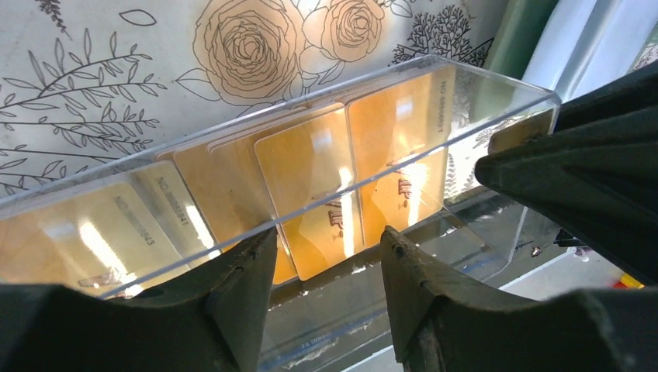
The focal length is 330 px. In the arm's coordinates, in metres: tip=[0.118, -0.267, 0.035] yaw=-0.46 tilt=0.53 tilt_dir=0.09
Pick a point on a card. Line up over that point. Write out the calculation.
Card: at (303, 154)
Spot straight below the gripper: (317, 220)
Gap right in the picture ≈ -0.005 m
Gap up in the picture ≈ 0.034 m
Picture right, in the arm's axes = (cos(yaw), sin(yaw)) = (cos(-0.46), sin(-0.46)) = (0.896, -0.444)
Picture up, in the arm's axes = (-sin(yaw), cos(yaw)) = (0.444, 0.896)
Move = gap right · picture right + gap up · picture up = -0.005 · (0.896, -0.444) + 0.034 · (0.444, 0.896) = (0.011, 0.033) m
Goal = tip + move = (0.118, -0.267) + (0.011, 0.033) = (0.129, -0.234) m
Length of the move = √(0.011² + 0.033²) = 0.035 m
Lined up before moving (within 0.02 m)? 0.035 ≥ 0.02, so no
